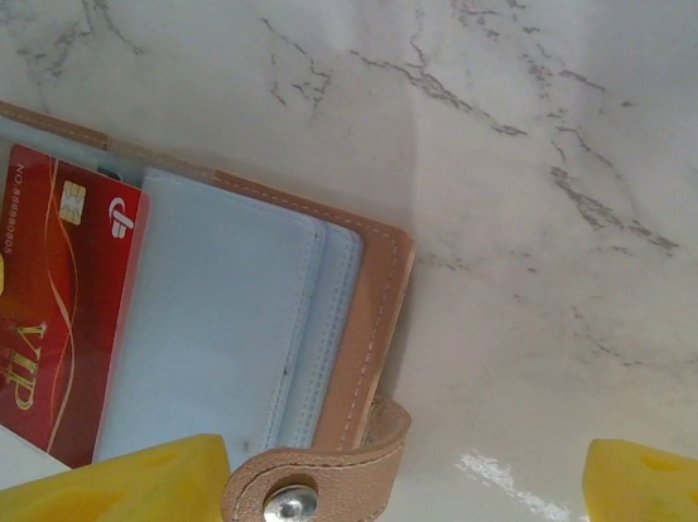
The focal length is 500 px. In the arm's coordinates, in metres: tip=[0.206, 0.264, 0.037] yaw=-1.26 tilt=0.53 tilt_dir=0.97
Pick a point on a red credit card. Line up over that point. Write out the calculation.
Red credit card: pixel (71, 222)
Going straight down, the gripper lands at: (445, 420)
Error right in the image ≈ -0.102 m
Error up in the image ≈ 0.049 m
Image right, in the arm's axes = (cos(yaw), sin(yaw)) = (cos(-1.26), sin(-1.26)) = (0.306, -0.952)
Image up, in the arm's axes = (-sin(yaw), cos(yaw)) = (0.952, 0.306)
Move = error right · image right + error up · image up = -0.102 · (0.306, -0.952) + 0.049 · (0.952, 0.306) = (0.015, 0.112) m
New position = tip + move = (0.206, 0.264) + (0.015, 0.112) = (0.221, 0.376) m
Length of the move = √(0.015² + 0.112²) = 0.113 m
Lined up before the move (within 0.02 m)? 0.113 ≥ 0.02, so no
